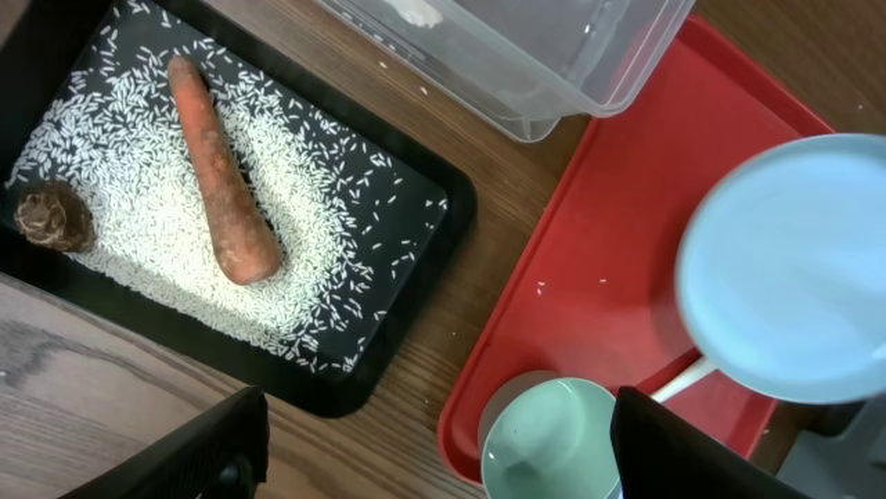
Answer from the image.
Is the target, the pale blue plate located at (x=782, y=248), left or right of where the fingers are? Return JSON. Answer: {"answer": "right"}
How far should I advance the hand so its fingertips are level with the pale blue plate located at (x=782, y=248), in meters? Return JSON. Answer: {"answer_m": 0.223}
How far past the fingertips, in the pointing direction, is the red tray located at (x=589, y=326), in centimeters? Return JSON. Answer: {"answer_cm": 23.9}
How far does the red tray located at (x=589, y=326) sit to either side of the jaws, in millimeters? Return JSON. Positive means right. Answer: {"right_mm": 121}
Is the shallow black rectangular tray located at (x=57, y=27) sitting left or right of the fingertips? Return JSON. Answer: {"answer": "left"}
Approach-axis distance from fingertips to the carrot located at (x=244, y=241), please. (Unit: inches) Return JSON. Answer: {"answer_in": 6.9}
